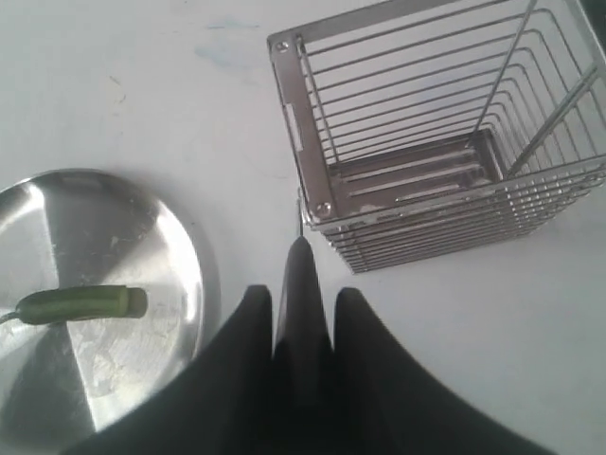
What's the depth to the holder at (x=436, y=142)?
The picture puts the holder at (x=436, y=142) at a depth of 0.431 m.

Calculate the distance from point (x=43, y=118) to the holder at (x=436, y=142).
Point (x=43, y=118) and the holder at (x=436, y=142) sit about 0.402 m from each other.

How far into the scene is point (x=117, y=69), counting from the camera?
The camera is separated from point (x=117, y=69) by 0.502 m.

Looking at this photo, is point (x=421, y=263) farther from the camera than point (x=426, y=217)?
yep

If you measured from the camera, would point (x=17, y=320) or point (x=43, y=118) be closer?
In the depth comparison of point (x=17, y=320) and point (x=43, y=118), the closer one is point (x=17, y=320).

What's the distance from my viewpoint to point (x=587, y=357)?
Point (x=587, y=357) appears at a camera distance of 0.366 m.

